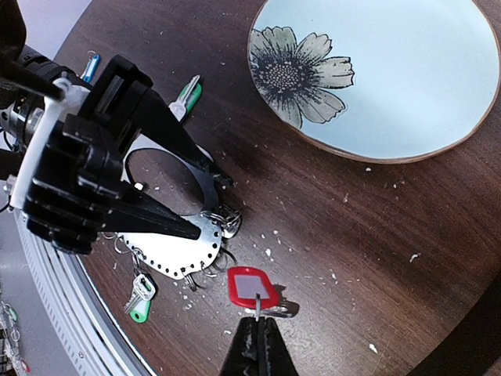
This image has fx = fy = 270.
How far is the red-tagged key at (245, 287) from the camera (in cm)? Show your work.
True size ≈ 2.1 cm
Edges: (228, 287), (273, 287)
Size in pixels = 273 - 228 = 45 px
Depth = focal length * true size / size in pixels = 270 * 2.1 / 45 = 12.6 cm
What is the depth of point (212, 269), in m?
0.202
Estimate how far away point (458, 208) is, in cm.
13.9
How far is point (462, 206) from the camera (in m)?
0.138
